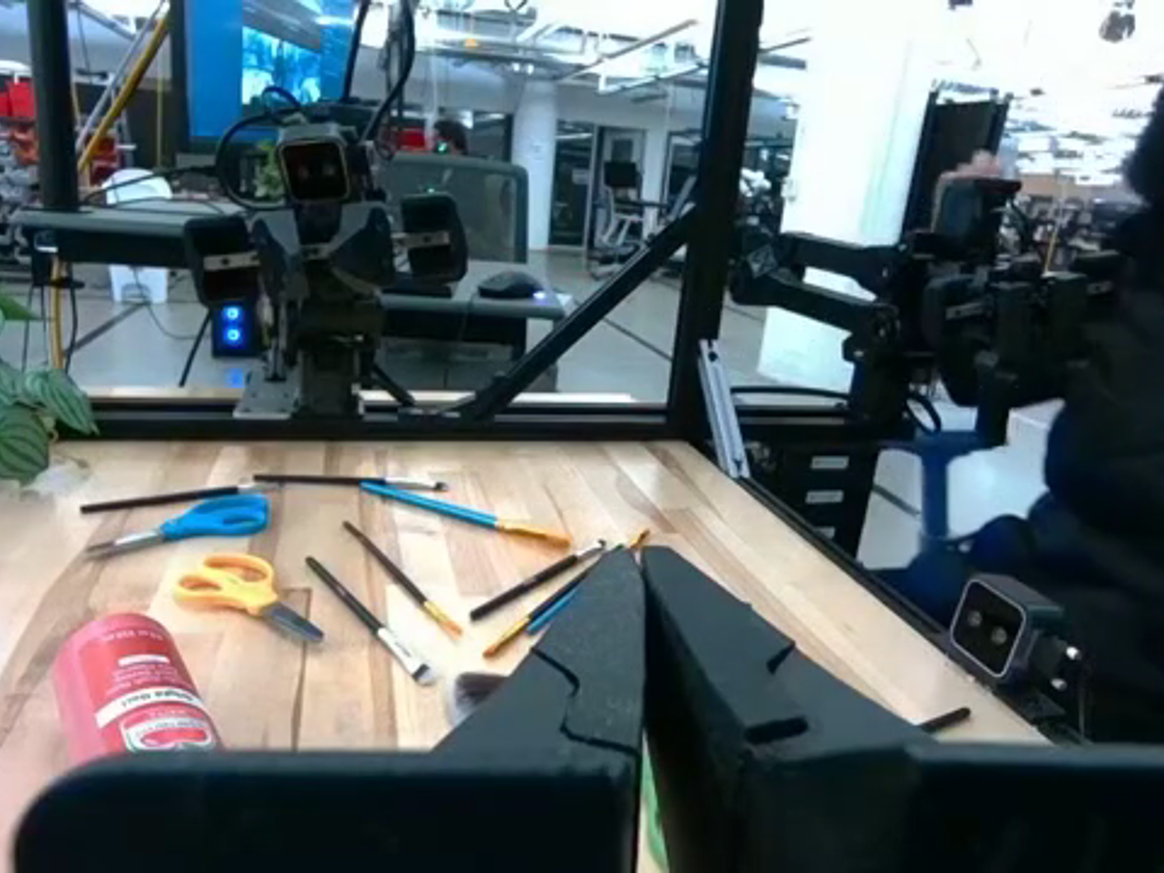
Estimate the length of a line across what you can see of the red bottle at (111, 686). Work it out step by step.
True size ≈ 5.4 cm
Edge pixels: (58, 692), (190, 678)
Size in the image = sqrt((190 - 58)^2 + (692 - 678)^2) = 133 px
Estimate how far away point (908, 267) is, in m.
0.800
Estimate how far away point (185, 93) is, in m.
0.917
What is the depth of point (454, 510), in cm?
59.4
